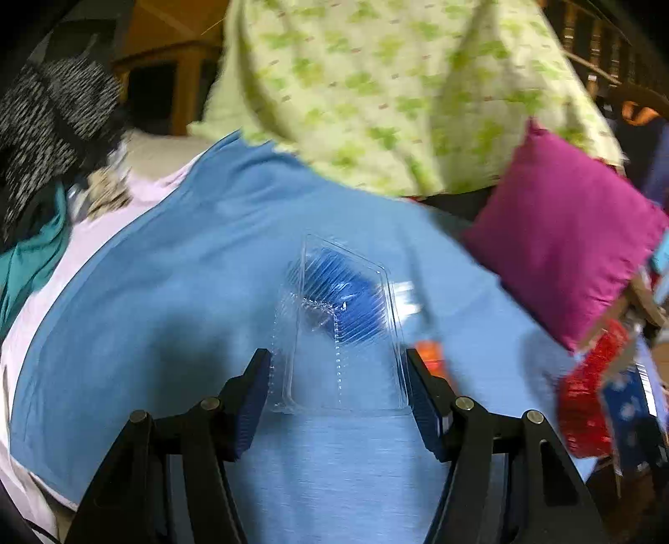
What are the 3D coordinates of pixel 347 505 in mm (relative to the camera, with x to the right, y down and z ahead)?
(11, 178, 153)

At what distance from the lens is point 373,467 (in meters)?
0.180

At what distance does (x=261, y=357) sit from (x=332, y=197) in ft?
1.736

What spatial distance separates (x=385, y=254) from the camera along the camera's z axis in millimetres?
421

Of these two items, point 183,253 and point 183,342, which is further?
point 183,253

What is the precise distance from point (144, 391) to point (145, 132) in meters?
0.976

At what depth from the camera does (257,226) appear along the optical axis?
16.14 inches

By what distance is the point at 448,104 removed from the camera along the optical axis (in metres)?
0.652

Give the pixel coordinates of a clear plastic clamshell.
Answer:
[343,327]

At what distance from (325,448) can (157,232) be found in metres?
0.402

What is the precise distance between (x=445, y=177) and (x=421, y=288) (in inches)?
25.00

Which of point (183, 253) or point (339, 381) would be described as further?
point (183, 253)

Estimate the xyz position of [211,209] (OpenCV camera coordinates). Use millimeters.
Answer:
(-232, -149, 432)

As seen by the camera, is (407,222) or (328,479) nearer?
(328,479)

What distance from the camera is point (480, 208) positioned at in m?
0.730

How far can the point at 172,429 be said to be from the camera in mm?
62

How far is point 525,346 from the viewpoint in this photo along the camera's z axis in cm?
33.5

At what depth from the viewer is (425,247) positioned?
481mm
